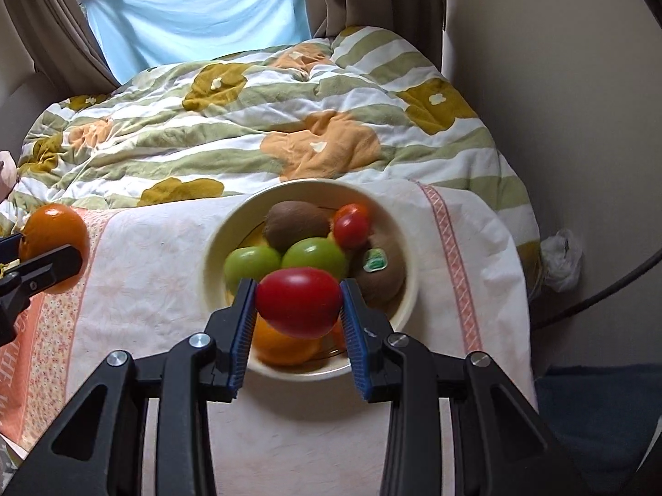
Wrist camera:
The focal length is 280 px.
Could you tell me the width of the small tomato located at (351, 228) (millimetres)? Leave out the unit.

31

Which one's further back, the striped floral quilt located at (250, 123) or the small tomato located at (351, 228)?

striped floral quilt

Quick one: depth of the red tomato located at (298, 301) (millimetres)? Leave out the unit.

100

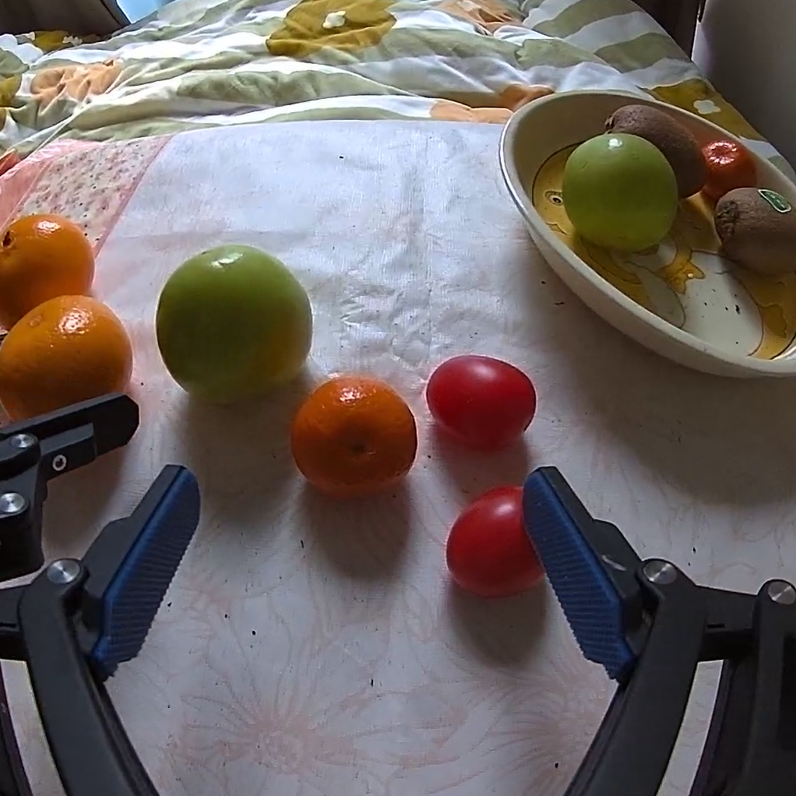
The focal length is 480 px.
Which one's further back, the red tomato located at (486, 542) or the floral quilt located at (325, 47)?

floral quilt

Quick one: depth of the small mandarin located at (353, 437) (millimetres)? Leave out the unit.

129

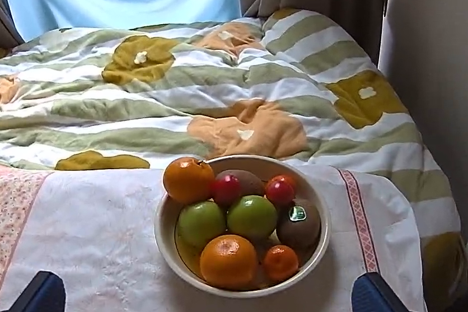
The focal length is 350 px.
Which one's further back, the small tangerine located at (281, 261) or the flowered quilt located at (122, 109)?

flowered quilt

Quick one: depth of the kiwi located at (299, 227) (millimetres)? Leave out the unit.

355

